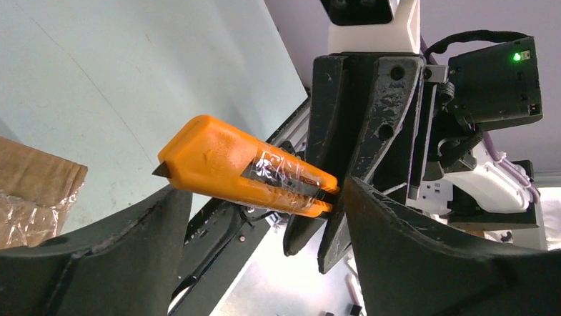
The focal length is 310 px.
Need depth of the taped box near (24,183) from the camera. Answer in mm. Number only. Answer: 201
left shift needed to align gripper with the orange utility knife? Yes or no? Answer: Yes.
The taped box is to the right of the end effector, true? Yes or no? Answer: No.
